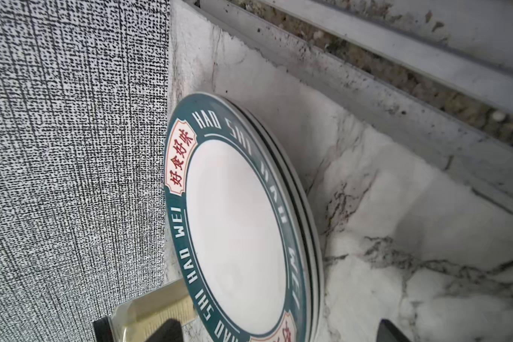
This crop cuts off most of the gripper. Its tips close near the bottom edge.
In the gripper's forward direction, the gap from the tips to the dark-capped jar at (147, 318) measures 13.2 cm.
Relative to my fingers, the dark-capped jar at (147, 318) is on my left.
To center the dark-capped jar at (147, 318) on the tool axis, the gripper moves 15.1 cm left and 15.7 cm down.
